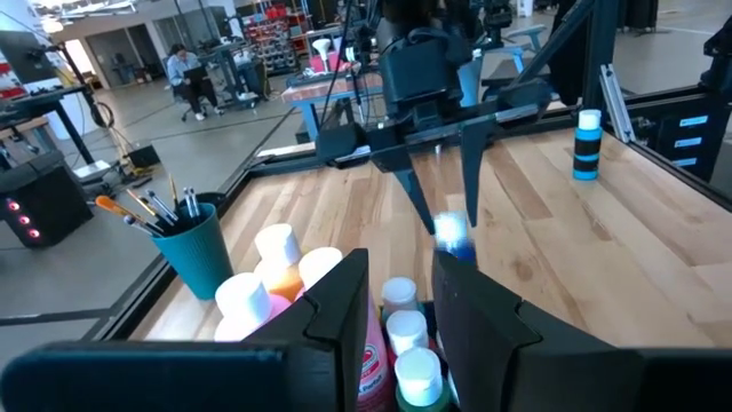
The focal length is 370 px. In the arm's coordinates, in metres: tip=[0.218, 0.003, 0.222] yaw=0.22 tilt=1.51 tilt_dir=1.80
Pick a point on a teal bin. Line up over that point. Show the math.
Teal bin: pixel (195, 252)
Where the gripper would land: below the image
Error right in the image ≈ -0.242 m
Error up in the image ≈ 0.289 m
Image right, in the arm's axes = (cos(yaw), sin(yaw)) = (cos(0.22), sin(0.22)) = (0.976, 0.218)
Image up, in the arm's axes = (-sin(yaw), cos(yaw)) = (-0.218, 0.976)
Move = error right * image right + error up * image up = -0.242 * (0.976, 0.218) + 0.289 * (-0.218, 0.976) = (-0.299, 0.229) m
New position = tip + move = (0.218, 0.003) + (-0.299, 0.229) = (-0.081, 0.232) m
Length of the move = sqrt((-0.299)^2 + 0.229^2) = 0.377 m
Lined up before moving (within 0.02 m)? 0.377 >= 0.02, so no
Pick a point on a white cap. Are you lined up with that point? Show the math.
White cap: pixel (418, 362)
Where the gripper would land: below the image
Error right in the image ≈ 0.000 m
Error up in the image ≈ 0.072 m
Image right, in the arm's axes = (cos(yaw), sin(yaw)) = (cos(0.22), sin(0.22)) = (0.976, 0.218)
Image up, in the arm's axes = (-sin(yaw), cos(yaw)) = (-0.218, 0.976)
Move = error right * image right + error up * image up = 0.000 * (0.976, 0.218) + 0.072 * (-0.218, 0.976) = (-0.016, 0.070) m
New position = tip + move = (0.218, 0.003) + (-0.016, 0.070) = (0.202, 0.073) m
Length of the move = sqrt((-0.016)^2 + 0.070^2) = 0.072 m
Lined up (within 0.02 m)? 0.072 >= 0.02, so no
